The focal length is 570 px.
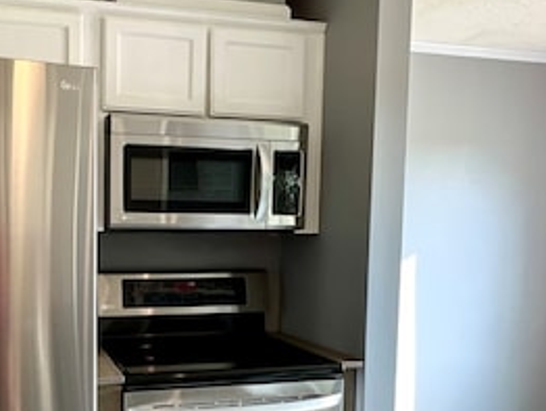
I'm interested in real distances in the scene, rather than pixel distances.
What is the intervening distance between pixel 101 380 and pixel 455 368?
2.78m

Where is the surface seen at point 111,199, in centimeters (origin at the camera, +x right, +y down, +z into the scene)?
(-59, -2, 200)

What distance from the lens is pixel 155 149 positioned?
2075 mm

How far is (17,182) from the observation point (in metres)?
1.36

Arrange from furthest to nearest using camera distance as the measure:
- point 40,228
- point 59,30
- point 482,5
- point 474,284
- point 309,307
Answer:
point 474,284
point 482,5
point 309,307
point 59,30
point 40,228

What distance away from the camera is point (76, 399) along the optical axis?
4.71 feet

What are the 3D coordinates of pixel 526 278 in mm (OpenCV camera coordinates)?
(1535, 504, 4115)

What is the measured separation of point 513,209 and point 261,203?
2.37m

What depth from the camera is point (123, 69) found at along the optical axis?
210 cm

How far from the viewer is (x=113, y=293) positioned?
2.29 meters

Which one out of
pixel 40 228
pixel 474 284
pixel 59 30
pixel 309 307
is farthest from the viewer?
pixel 474 284

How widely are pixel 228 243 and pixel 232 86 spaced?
2.35 feet

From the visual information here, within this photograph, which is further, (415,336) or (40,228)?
(415,336)

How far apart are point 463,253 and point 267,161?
2065mm

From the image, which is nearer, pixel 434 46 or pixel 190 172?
pixel 190 172

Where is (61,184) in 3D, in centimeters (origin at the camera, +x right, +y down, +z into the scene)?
(-56, -6, 142)

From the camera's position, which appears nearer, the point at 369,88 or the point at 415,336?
the point at 369,88

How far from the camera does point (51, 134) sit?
55.7 inches

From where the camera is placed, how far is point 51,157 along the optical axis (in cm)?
141

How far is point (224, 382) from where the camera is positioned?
1812mm

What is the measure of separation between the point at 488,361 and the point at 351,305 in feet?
7.09

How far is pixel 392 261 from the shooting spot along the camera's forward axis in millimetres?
2180

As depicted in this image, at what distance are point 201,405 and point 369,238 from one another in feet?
2.73
